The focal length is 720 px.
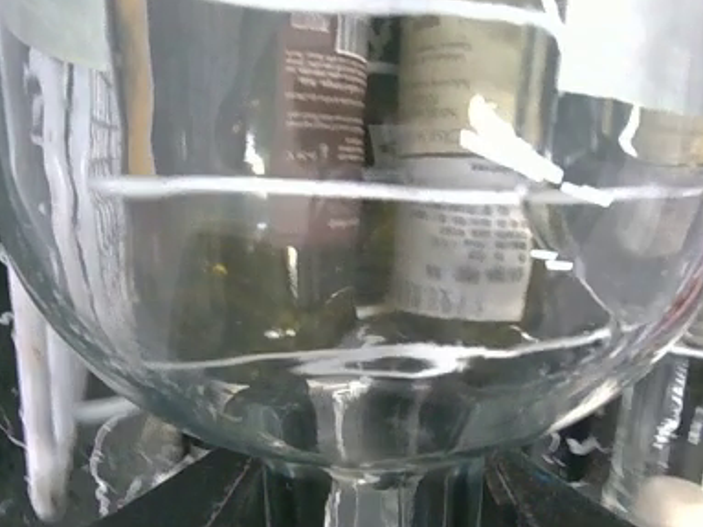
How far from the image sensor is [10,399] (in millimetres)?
252

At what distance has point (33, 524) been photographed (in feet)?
0.85

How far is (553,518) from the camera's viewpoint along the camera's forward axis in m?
0.08

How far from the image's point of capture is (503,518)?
0.09 metres

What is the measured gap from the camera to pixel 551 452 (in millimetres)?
319
